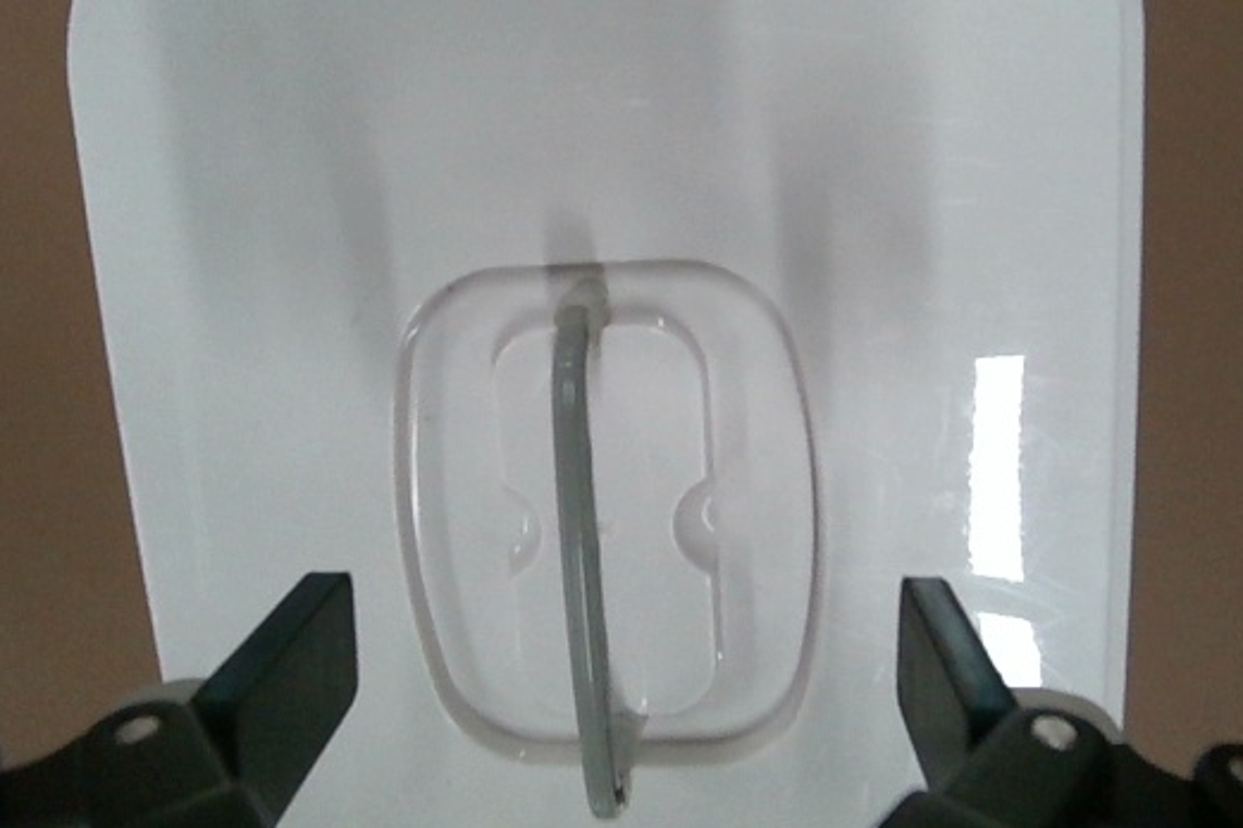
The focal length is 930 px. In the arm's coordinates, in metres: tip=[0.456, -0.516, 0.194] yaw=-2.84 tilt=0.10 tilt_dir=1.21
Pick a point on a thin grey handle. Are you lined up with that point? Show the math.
Thin grey handle: at (607, 731)
Spot straight below the gripper: (653, 513)
Gap right in the image: about -0.011 m
Gap up in the image: about -0.049 m
Image right, in the arm's axes = (cos(yaw), sin(yaw)) = (cos(-2.84), sin(-2.84)) = (-0.955, -0.297)
Image up, in the arm's axes = (-sin(yaw), cos(yaw)) = (0.297, -0.955)
Move = gap right * image right + gap up * image up = -0.011 * (-0.955, -0.297) + (-0.049) * (0.297, -0.955) = (-0.004, 0.050) m
Goal = tip + move = (0.456, -0.516) + (-0.004, 0.050) = (0.452, -0.466) m
Length of the move = sqrt((-0.004)^2 + 0.050^2) = 0.050 m
Lined up (within 0.02 m)? 0.050 >= 0.02, so no
